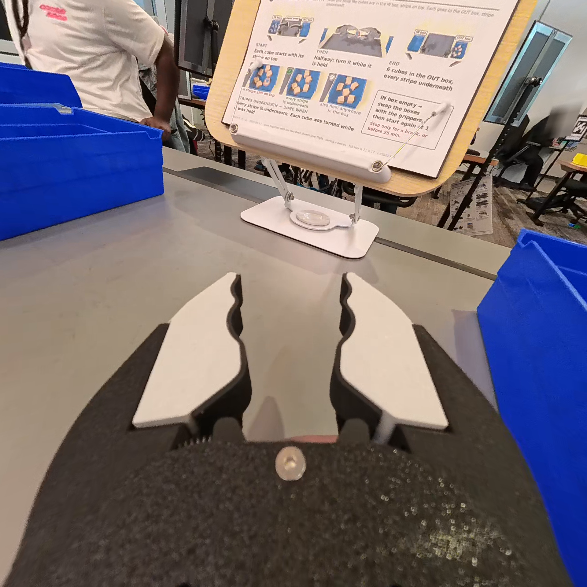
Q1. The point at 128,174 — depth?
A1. Looks like 381 millimetres.

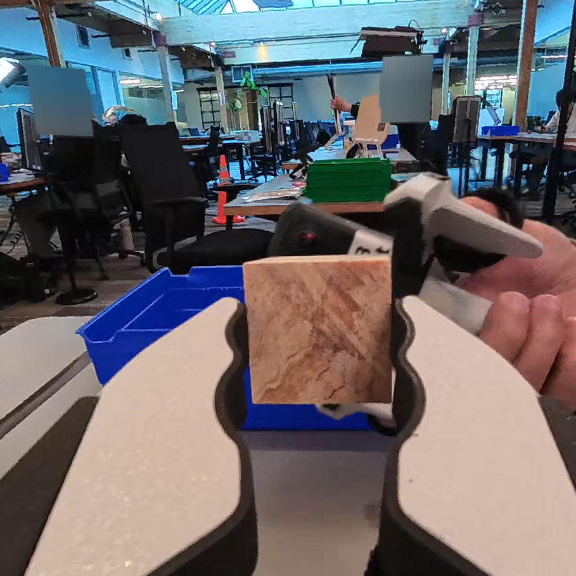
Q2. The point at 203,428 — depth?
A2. Looks like 85 millimetres.

